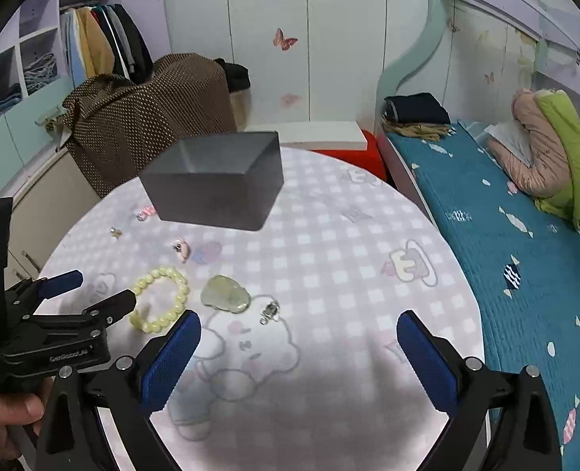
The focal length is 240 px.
depth check: the spot at column 152, row 68 beyond the pendant at pixel column 225, row 295?
a) Yes
b) No
Answer: a
depth check: the spot at column 144, row 74 beyond the spot at column 290, row 432?
a) Yes
b) No
Answer: a
depth check: the spot at column 280, row 88 beyond the spot at column 126, row 309?
a) No
b) Yes
Answer: b
depth check: the spot at column 236, row 433 beyond the spot at column 468, row 360?
a) Yes
b) No
Answer: a
The pendant at pixel column 225, row 295 is how far from the spot at column 280, row 88?
a) 632 mm
b) 1291 mm
Answer: b
Tell me the distance between the spot at column 126, row 309 and the spot at column 468, row 360.
a) 209 mm
b) 457 mm
Answer: a
How far are the spot at column 236, row 433 and the spot at column 144, row 74 from each other?
a) 1428 mm
b) 882 mm
Answer: a
